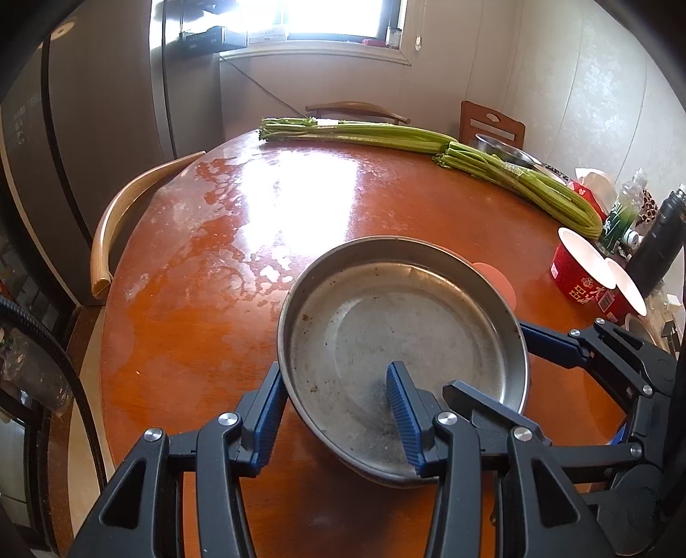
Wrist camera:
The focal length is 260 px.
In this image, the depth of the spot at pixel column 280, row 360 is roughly 11.0 centimeters.
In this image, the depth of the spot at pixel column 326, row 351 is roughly 13.8 centimeters.
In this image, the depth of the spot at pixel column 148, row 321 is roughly 16.8 centimeters.
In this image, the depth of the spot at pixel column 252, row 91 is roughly 90.3 centimeters.
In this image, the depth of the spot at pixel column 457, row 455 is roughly 6.0 centimeters.
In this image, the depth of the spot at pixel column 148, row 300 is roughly 18.0 centimeters.
